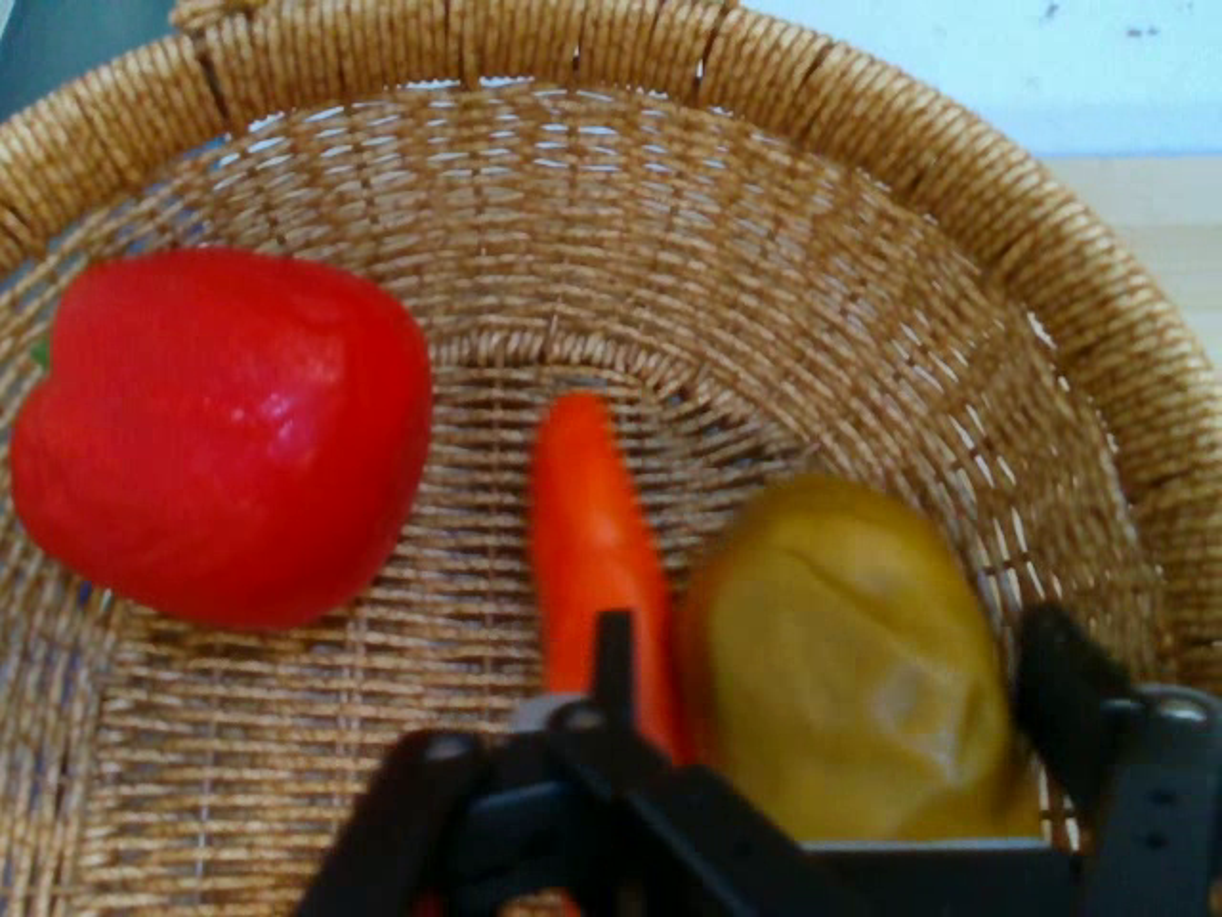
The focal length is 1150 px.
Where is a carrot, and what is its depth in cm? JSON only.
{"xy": [589, 535], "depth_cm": 23.6}
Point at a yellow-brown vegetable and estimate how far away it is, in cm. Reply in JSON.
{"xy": [841, 650], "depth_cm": 18.2}
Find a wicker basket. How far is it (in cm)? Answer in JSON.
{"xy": [1072, 287], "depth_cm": 20.7}
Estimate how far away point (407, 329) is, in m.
0.232
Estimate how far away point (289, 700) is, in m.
0.251
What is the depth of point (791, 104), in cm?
22.8
